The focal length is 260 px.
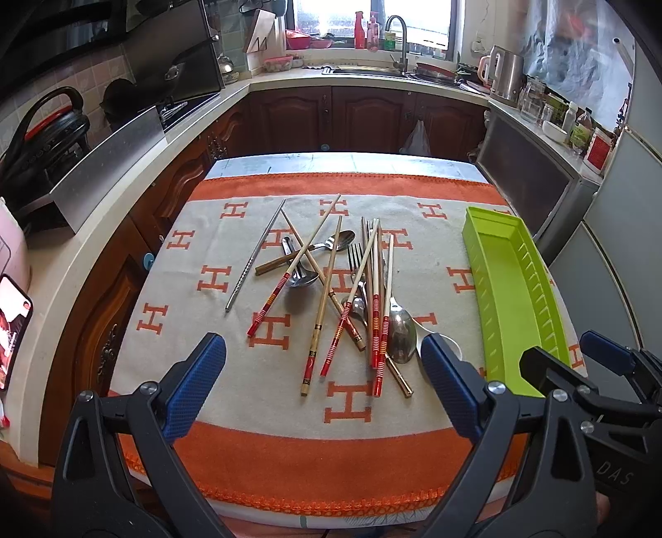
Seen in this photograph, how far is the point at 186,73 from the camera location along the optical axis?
0.69 m

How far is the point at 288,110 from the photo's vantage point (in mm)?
959

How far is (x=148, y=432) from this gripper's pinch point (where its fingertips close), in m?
0.10

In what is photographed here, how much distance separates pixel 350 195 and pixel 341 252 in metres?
0.14

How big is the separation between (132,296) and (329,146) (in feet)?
3.27

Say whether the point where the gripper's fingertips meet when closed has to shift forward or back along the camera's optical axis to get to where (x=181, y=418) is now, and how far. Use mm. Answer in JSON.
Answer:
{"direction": "back", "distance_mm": 64}

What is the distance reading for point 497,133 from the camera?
82.2 cm

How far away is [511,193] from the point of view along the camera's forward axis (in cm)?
78.9

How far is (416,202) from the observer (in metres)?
0.43

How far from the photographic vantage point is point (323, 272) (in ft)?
1.10

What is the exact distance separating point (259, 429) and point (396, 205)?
15.44 inches

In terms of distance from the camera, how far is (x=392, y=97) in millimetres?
893

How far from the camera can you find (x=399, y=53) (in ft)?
3.53

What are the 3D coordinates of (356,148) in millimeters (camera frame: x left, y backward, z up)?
(-146, -1092, 513)

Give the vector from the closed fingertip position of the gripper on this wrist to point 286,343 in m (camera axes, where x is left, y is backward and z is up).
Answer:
(0.042, -0.141, -0.059)

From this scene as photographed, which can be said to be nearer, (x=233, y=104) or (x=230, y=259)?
(x=230, y=259)

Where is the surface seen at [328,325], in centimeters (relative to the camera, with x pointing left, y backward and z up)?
(-0.5, -28.6, -7.5)

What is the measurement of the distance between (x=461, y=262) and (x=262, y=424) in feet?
1.11

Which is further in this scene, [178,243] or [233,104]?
[233,104]

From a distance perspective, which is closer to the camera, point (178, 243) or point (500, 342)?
point (500, 342)

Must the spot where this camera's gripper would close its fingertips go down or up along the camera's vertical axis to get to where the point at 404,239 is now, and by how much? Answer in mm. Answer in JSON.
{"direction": "up", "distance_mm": 65}

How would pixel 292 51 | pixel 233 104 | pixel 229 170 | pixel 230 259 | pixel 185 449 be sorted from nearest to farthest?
pixel 185 449, pixel 230 259, pixel 229 170, pixel 233 104, pixel 292 51

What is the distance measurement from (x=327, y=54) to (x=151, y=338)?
1.59 metres

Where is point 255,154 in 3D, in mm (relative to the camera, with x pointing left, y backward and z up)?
(323, -1102, 500)

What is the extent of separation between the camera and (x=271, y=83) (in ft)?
2.82

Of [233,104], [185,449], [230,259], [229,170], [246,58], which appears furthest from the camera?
[246,58]

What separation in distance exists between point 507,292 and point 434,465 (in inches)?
10.09
